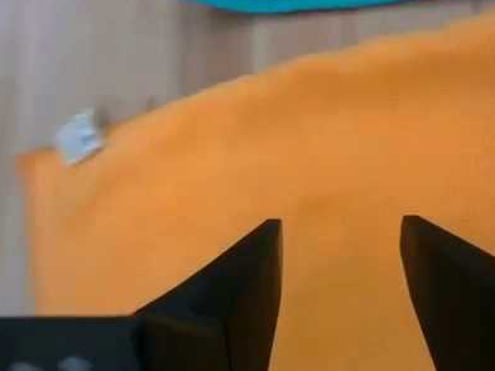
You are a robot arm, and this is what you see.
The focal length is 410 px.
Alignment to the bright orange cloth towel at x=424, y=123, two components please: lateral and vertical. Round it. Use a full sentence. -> The planar move that aligns the end effector with the bright orange cloth towel at x=424, y=123 is 3 cm right and 2 cm up.
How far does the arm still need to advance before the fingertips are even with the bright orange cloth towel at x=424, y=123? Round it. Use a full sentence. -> The bright orange cloth towel at x=424, y=123 lies ahead of the gripper tips, along the gripper axis, by 5 cm.
